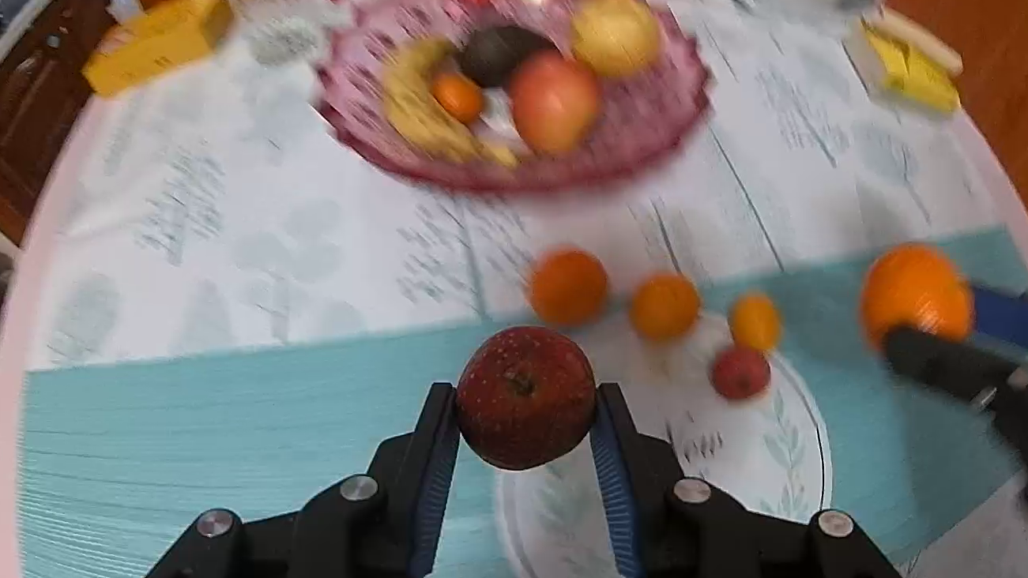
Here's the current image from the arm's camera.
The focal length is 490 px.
Prompt: If the yellow box at [179, 31] were picked up and set down at the pink tray at [653, 110], which way would it have moved across the image: left or right?
Response: Right.

Prompt: Is the red apple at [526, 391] narrow enough for the robot's fingers, which open to 17 mm? (yes/no)
Response: No.

Prompt: Which way, up or down in the image, would the red apple have to slide to end up at the pink tray at [653, 110]?
Response: Up.

